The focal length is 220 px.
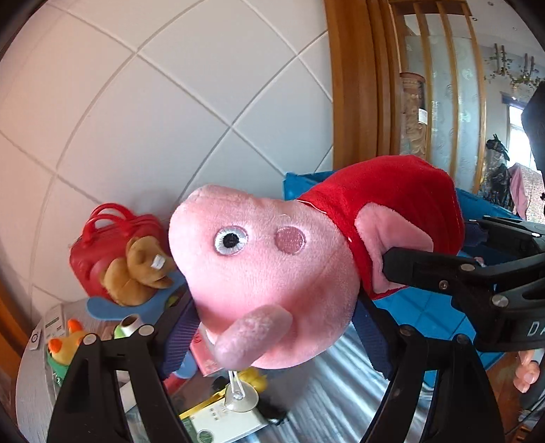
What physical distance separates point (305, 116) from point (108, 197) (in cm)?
77.1

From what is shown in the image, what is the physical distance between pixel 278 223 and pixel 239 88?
2.266 ft

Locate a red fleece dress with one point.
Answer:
(398, 190)

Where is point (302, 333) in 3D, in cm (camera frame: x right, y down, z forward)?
(1.5, 5.4, 9.5)

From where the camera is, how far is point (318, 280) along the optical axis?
0.323 feet

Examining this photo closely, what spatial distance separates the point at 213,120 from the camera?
2.028 ft

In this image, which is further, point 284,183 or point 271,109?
point 271,109

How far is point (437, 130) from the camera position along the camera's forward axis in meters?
1.083

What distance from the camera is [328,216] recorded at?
0.114 metres

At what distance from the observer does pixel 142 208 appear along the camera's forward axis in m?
0.577

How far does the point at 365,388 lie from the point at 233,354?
0.401 meters

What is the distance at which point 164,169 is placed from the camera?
584 millimetres

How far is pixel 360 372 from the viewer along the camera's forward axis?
1.094ft

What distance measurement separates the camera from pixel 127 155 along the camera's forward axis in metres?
0.498

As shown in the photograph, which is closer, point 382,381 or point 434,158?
point 382,381

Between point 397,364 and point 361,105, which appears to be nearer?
point 397,364

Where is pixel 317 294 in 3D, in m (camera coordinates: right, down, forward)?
(0.021, 0.035, 0.098)

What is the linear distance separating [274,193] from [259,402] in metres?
0.709
